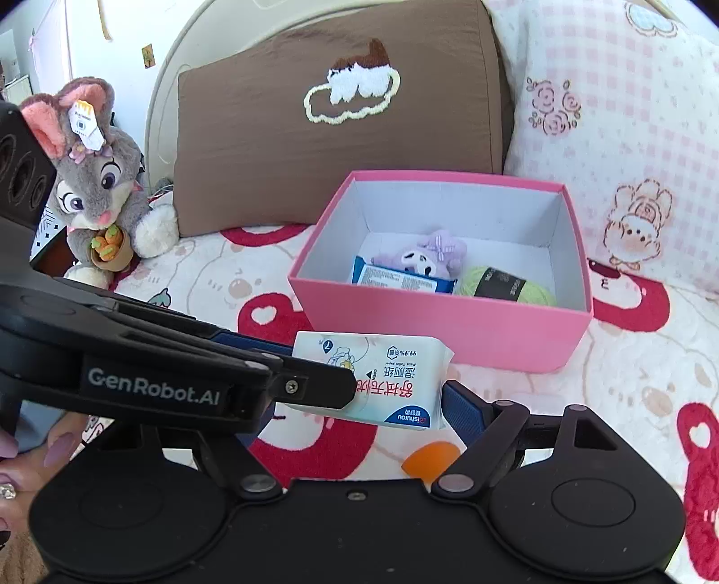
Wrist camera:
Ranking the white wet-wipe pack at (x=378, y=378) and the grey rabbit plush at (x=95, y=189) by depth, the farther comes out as the grey rabbit plush.
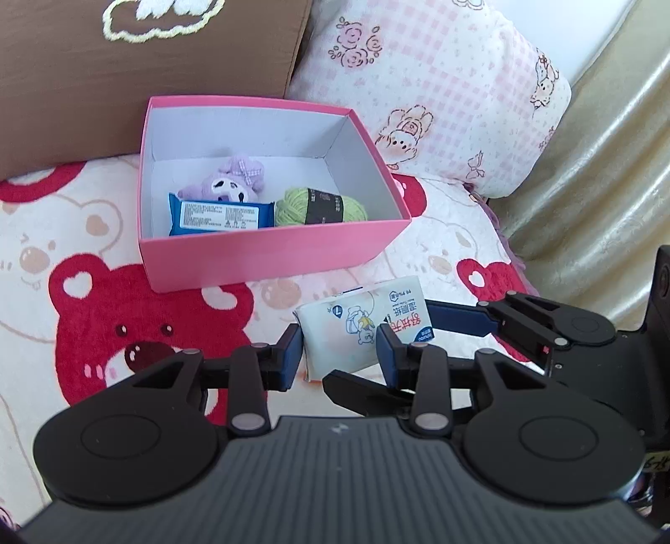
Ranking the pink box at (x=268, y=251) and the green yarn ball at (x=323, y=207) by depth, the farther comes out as the green yarn ball.
